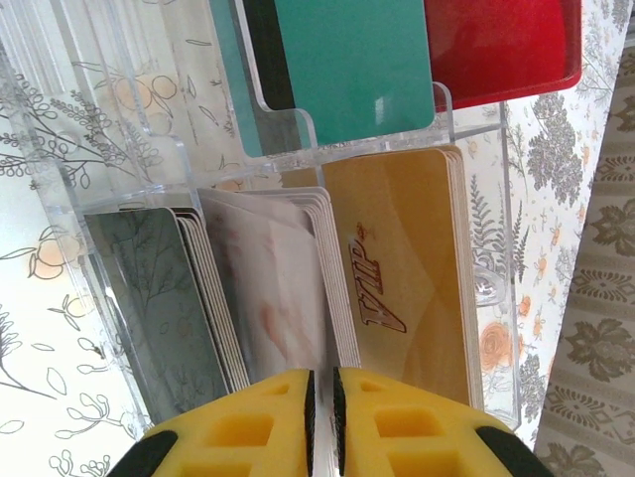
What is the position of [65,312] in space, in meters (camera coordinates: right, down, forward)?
(-0.086, 0.025, 0.130)

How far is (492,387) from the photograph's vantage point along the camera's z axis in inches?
12.59

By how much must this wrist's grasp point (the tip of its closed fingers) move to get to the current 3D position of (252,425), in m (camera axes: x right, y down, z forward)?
(-0.014, -0.001, -0.022)

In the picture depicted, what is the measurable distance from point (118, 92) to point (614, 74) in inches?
19.55

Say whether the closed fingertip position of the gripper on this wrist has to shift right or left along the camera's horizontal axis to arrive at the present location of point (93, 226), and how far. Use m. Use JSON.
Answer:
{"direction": "left", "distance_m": 0.079}

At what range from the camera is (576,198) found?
0.386 meters

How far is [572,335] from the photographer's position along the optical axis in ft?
1.454

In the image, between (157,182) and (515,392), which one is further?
(515,392)

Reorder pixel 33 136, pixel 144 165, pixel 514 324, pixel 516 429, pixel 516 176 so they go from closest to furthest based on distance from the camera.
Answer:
pixel 33 136, pixel 144 165, pixel 516 176, pixel 514 324, pixel 516 429

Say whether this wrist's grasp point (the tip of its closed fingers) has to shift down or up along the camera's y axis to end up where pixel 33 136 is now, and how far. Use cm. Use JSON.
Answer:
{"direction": "up", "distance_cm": 6.7}

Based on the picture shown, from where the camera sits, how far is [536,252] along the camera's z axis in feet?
1.123

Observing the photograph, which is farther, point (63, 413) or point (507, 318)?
point (507, 318)

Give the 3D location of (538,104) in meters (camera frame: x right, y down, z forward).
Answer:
(0.180, -0.110, 0.316)

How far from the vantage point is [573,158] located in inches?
14.64

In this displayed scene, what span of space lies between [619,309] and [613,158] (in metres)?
0.183

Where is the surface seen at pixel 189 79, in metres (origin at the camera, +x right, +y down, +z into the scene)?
(-0.050, -0.060, 0.146)

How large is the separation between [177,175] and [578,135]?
15.25 inches

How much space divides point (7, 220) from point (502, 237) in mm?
303

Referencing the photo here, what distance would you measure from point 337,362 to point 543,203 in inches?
12.66

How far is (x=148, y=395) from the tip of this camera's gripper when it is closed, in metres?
0.088

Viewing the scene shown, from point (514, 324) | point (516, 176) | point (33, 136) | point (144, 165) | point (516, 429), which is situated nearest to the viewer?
point (33, 136)

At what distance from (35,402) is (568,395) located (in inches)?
19.45

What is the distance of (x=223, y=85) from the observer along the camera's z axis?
15.5 centimetres

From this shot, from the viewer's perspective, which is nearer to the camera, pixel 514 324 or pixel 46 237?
pixel 46 237

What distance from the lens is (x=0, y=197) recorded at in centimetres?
11.7

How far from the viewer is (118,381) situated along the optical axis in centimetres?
14.3

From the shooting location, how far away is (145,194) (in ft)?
0.464
